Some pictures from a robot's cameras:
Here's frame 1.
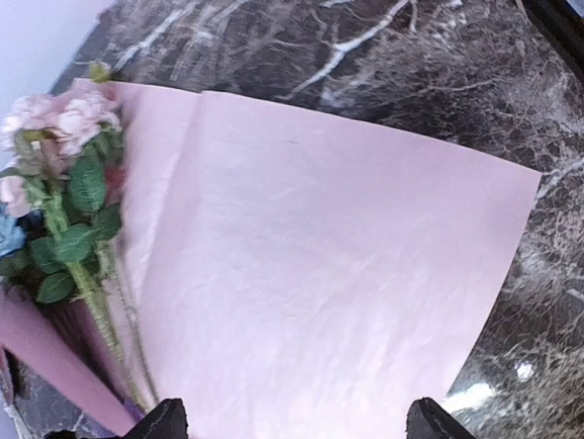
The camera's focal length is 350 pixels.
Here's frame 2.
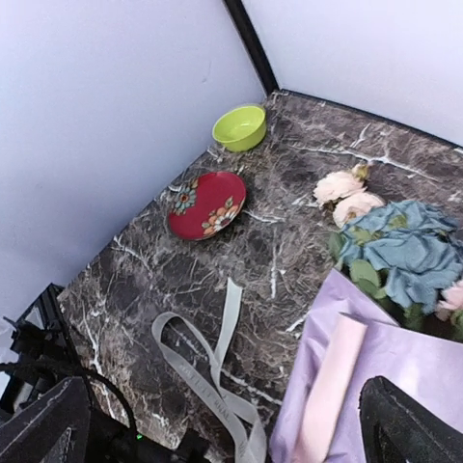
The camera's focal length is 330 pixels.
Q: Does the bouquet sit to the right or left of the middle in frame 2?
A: right
